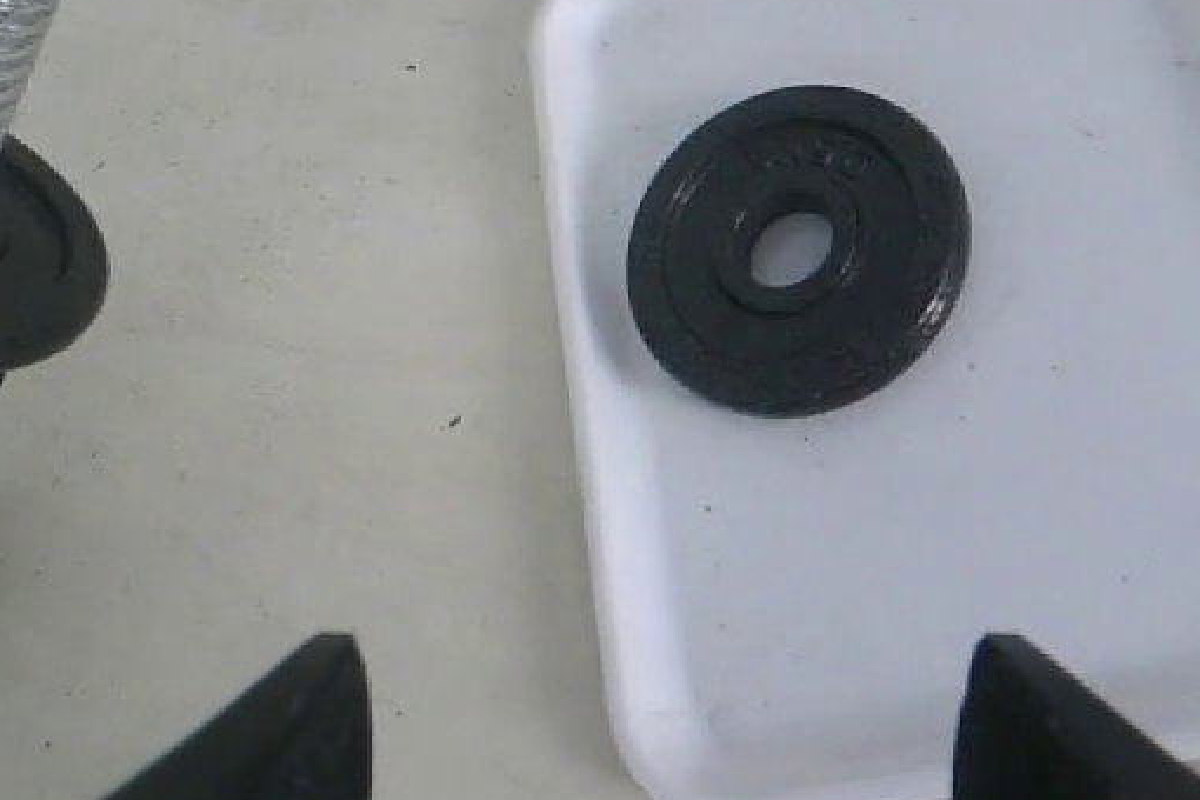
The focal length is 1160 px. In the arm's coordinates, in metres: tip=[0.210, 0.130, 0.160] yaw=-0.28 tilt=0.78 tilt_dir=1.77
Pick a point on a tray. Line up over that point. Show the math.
Tray: pixel (1144, 598)
Spot straight below the gripper: (945, 763)
Error right in the picture ≈ 0.045 m
Error up in the picture ≈ 0.036 m
Picture right, in the arm's axes = (cos(yaw), sin(yaw)) = (cos(-0.28), sin(-0.28)) = (0.961, -0.276)
Picture up, in the arm's axes = (-sin(yaw), cos(yaw)) = (0.276, 0.961)
Move = error right × picture right + error up × picture up = 0.045 × (0.961, -0.276) + 0.036 × (0.276, 0.961) = (0.053, 0.022) m
New position = tip + move = (0.210, 0.130) + (0.053, 0.022) = (0.263, 0.152) m
Distance to move = √(0.053² + 0.022²) = 0.057 m
Lined up already (within 0.02 m)? 0.057 ≥ 0.02, so no
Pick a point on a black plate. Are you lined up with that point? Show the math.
Black plate: pixel (796, 248)
Spot straight below the gripper: (945, 763)
Error right in the picture ≈ -0.033 m
Error up in the picture ≈ 0.135 m
Picture right, in the arm's axes = (cos(yaw), sin(yaw)) = (cos(-0.28), sin(-0.28)) = (0.961, -0.276)
Picture up, in the arm's axes = (-sin(yaw), cos(yaw)) = (0.276, 0.961)
Move = error right × picture right + error up × picture up = -0.033 × (0.961, -0.276) + 0.135 × (0.276, 0.961) = (0.006, 0.139) m
New position = tip + move = (0.210, 0.130) + (0.006, 0.139) = (0.216, 0.269) m
Distance to move = √(0.006² + 0.139²) = 0.139 m
Lined up (within 0.02 m)? 0.139 ≥ 0.02, so no
